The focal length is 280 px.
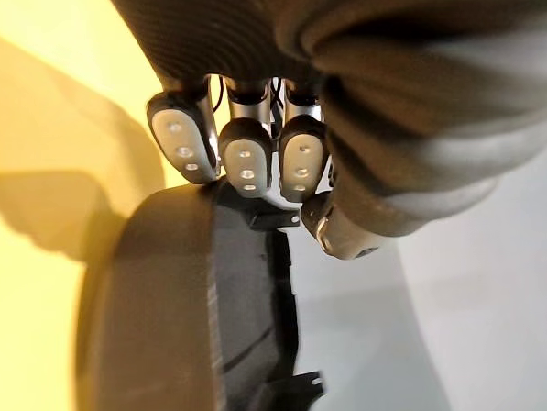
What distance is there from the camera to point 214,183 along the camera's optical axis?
0.126 meters

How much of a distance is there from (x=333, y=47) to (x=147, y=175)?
118 mm

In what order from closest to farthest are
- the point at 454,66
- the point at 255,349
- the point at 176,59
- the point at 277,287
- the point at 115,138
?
the point at 454,66 < the point at 176,59 < the point at 115,138 < the point at 255,349 < the point at 277,287

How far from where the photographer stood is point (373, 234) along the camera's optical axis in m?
0.077

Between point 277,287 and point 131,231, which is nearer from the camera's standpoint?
point 131,231

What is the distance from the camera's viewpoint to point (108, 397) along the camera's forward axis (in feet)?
0.272

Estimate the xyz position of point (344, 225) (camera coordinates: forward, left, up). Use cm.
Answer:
(8.7, -2.3, -0.6)

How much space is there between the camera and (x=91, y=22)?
120 millimetres

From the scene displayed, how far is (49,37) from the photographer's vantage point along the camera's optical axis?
0.095 meters

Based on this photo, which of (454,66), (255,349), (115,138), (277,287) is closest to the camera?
(454,66)

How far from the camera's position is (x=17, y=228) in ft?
0.241

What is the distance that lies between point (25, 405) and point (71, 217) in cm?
5.2

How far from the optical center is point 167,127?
8.8 centimetres

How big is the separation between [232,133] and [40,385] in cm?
9.3

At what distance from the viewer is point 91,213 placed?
10.0 centimetres

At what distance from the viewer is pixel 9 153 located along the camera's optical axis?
7.4 centimetres

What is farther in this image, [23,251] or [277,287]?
[277,287]

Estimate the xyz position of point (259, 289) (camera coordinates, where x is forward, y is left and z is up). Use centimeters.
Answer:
(29.0, 1.5, -9.0)

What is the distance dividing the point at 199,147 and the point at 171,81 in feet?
0.080

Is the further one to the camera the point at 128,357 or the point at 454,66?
the point at 128,357

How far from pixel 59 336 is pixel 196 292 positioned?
0.131 ft

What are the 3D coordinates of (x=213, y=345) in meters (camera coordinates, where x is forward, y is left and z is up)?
(0.087, 0.019, -0.044)

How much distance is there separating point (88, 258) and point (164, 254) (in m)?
0.025
